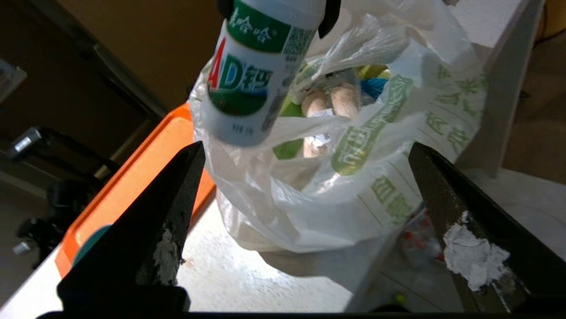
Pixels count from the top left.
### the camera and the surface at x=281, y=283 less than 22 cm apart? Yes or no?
no

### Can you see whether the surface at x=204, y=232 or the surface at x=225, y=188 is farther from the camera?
the surface at x=204, y=232

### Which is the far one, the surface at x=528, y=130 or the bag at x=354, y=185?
the surface at x=528, y=130

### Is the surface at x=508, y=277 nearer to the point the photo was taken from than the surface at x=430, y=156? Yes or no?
yes

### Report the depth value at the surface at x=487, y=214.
approx. 8.5 cm

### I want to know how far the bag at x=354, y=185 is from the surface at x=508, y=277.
approx. 21.8 cm

